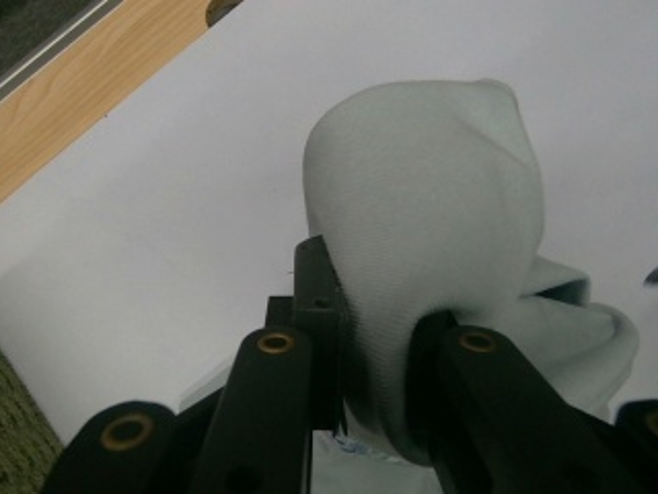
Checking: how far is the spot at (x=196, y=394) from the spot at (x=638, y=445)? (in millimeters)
Approximately 308 mm.
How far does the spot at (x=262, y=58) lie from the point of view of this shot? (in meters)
Approximately 0.368 m.
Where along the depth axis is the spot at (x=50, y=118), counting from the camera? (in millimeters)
Approximately 385 mm.
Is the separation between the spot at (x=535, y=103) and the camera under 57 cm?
Yes.
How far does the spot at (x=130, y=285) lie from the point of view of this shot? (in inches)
Approximately 13.2 in.
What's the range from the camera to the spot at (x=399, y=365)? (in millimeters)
Approximately 82 mm.
